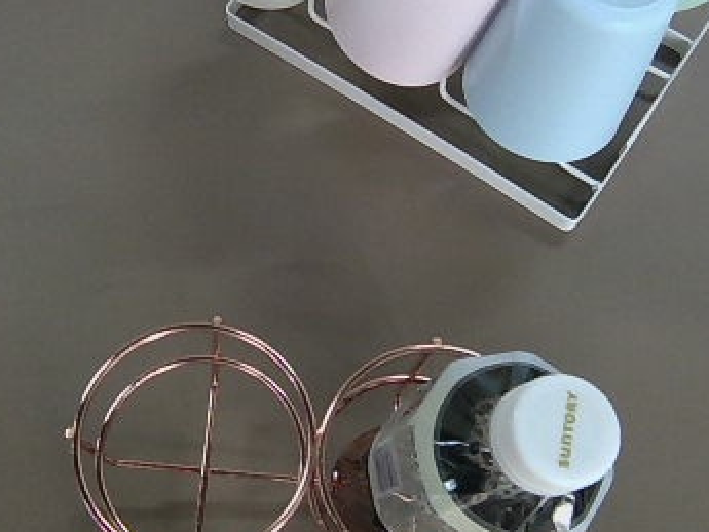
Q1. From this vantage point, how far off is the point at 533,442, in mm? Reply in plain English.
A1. Relative to the camera, the point at 533,442 sits at a depth of 296 mm.

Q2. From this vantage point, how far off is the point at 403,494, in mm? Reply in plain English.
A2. Relative to the camera, the point at 403,494 sits at a depth of 347 mm.

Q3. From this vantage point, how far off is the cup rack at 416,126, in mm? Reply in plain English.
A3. Relative to the camera, the cup rack at 416,126 sits at a depth of 528 mm.

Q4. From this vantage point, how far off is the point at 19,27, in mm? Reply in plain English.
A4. Relative to the camera, the point at 19,27 sits at a depth of 542 mm.

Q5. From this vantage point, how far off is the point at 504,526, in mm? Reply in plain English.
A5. Relative to the camera, the point at 504,526 sits at a depth of 315 mm.

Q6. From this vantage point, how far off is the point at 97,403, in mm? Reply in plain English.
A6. Relative to the camera, the point at 97,403 sits at a depth of 476 mm.

